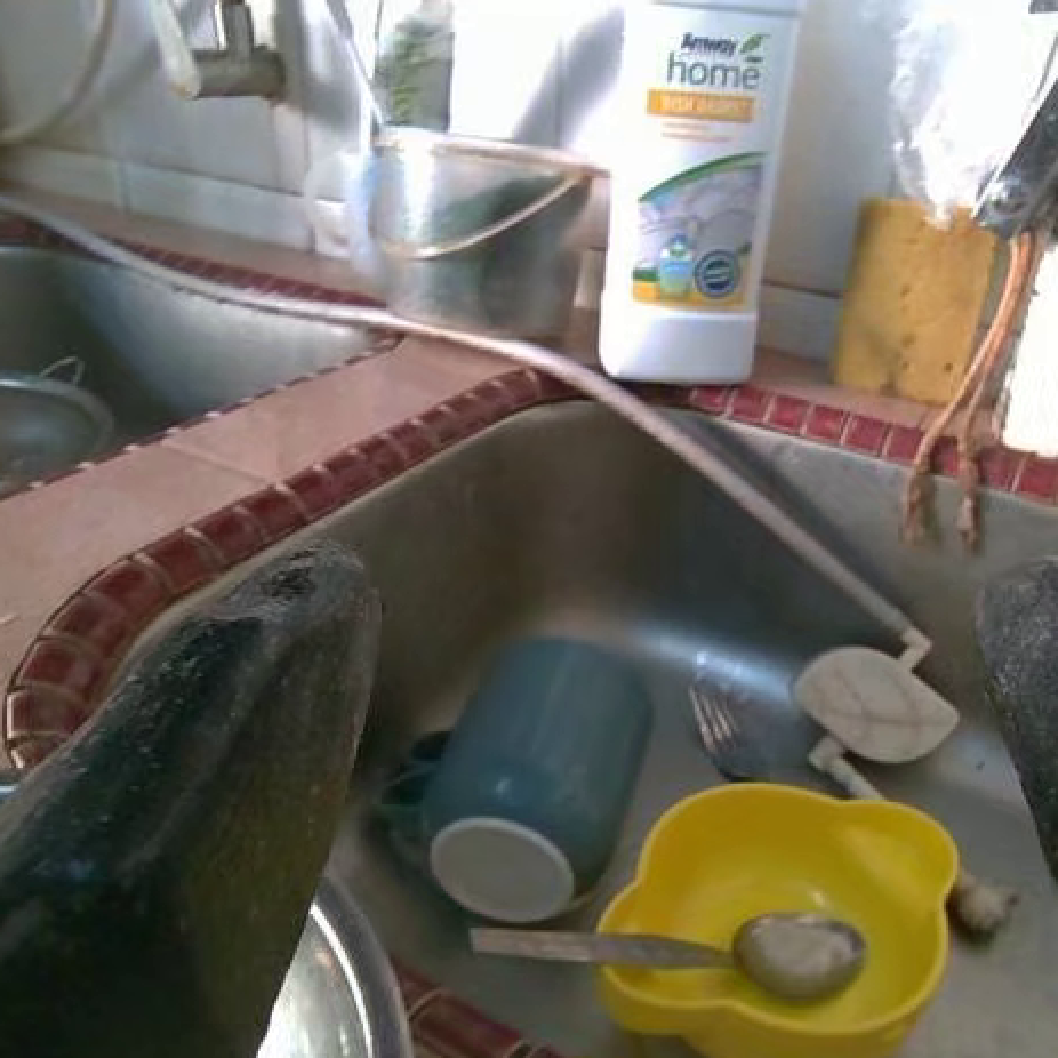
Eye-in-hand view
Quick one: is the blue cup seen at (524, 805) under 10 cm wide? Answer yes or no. Yes.
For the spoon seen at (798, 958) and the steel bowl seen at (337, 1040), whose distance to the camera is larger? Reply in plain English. The spoon, I'd say.
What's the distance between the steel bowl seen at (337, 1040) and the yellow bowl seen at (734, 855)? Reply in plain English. Just about 24.3 cm.
